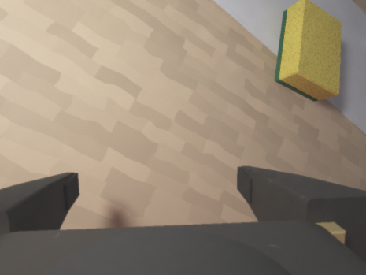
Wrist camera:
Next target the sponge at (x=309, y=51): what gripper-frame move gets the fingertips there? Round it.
Right by 18 cm, up by 10 cm and forward by 13 cm

